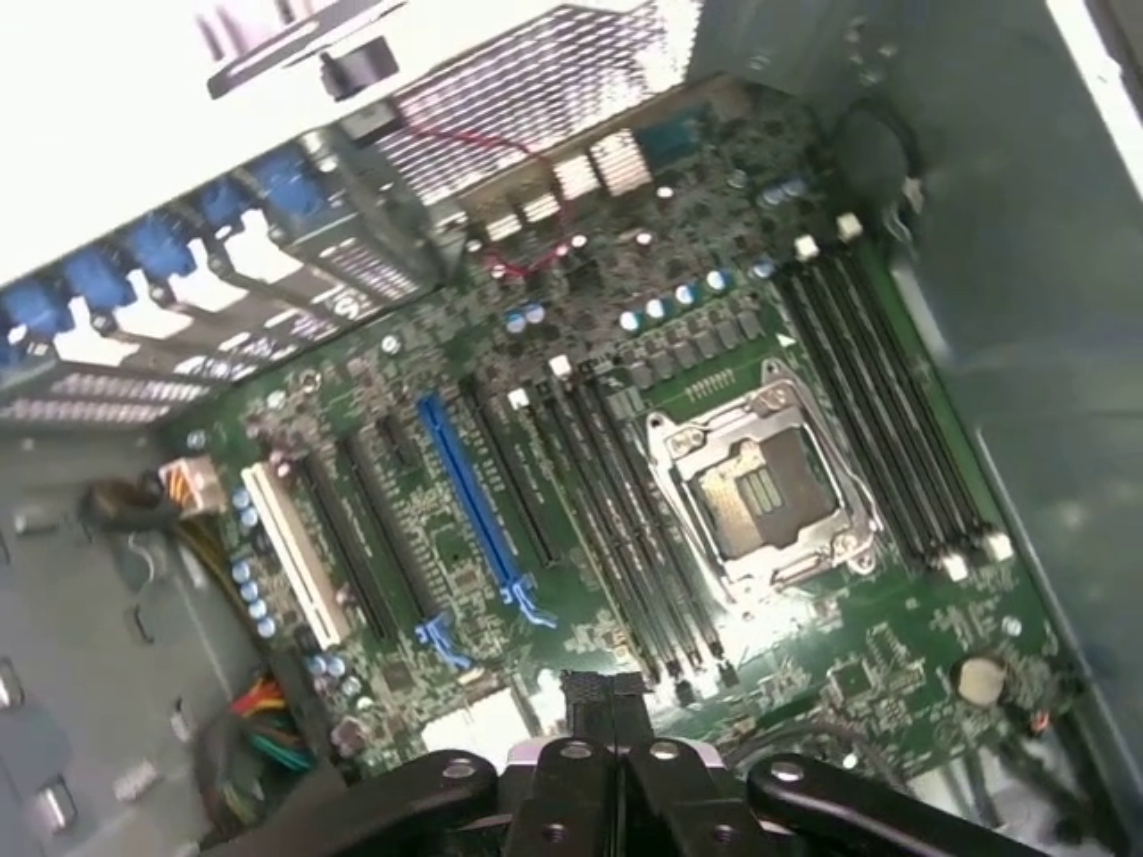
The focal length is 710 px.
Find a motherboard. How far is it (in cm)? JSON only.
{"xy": [661, 447], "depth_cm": 31.0}
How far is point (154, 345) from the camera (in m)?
0.237
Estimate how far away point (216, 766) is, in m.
0.253
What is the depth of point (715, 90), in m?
0.284
